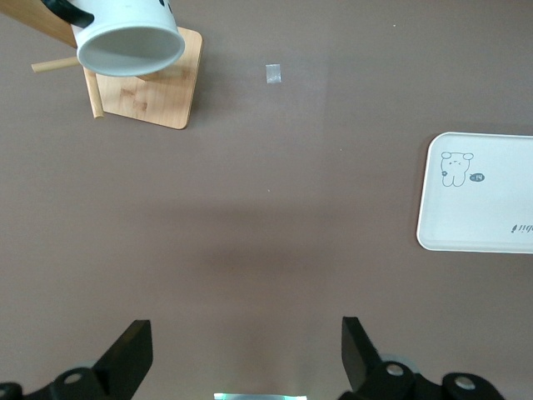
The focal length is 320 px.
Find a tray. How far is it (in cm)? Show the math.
Position in the image: (476, 204)
Opposite edges: (474, 250), (478, 133)
Span in the image = √((478 − 474)² + (250 − 133)²) = 117 px
Physical span ≈ 22.1 cm
Distance = focal length × physical span ÷ span in the image = 320 × 22.1 ÷ 117 = 60.4 cm
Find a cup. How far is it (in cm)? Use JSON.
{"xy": [127, 37], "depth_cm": 32.5}
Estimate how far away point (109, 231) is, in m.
0.592
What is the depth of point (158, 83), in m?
0.539
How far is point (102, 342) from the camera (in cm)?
63.8
